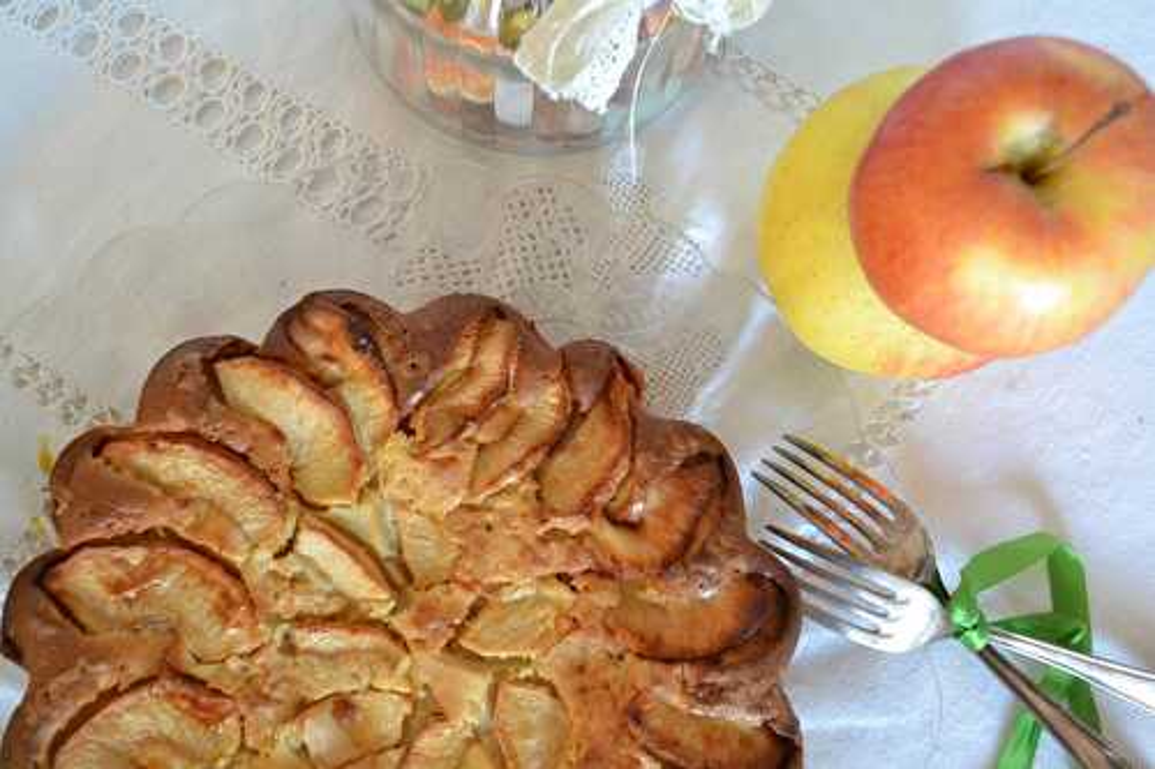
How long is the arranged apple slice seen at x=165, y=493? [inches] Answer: 2.6 inches.
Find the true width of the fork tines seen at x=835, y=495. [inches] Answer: 0.8 inches.
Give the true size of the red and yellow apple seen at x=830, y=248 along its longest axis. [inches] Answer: 3.2 inches.
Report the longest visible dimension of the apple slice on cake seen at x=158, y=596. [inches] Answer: 2.3 inches.
